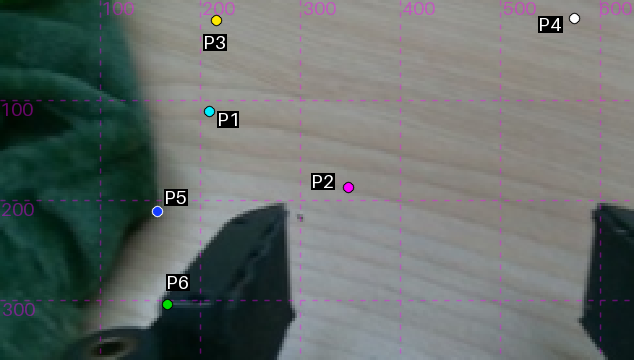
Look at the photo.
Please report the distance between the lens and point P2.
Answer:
14.1 centimeters
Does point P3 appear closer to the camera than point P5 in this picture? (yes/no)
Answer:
no
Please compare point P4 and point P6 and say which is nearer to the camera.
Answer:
point P6
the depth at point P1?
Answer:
16.5 centimeters
